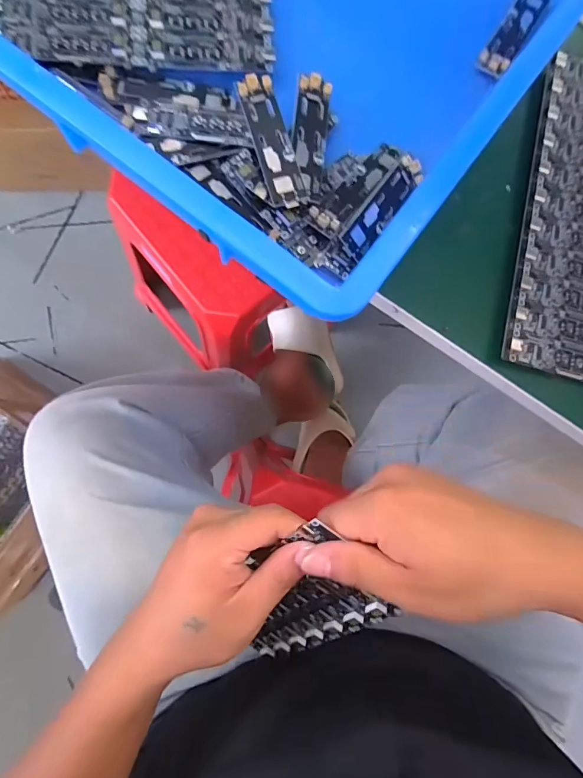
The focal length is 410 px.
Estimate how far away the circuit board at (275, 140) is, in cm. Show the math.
Opposite edges: (250, 74), (292, 209)
Physical size ≈ 9.3 cm
Apparent size = sqrt((292 - 250)^2 + (209 - 74)^2) = 141 px
Depth = focal length * physical size / apparent size = 410 * 9.3 / 141 = 27.0 cm
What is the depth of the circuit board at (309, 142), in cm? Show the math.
Opposite edges: (321, 76), (305, 192)
Physical size ≈ 8.0 cm
Apparent size = sqrt((321 - 305)^2 + (192 - 76)^2) = 117 px
Depth = focal length * physical size / apparent size = 410 * 8.0 / 117 = 28.0 cm
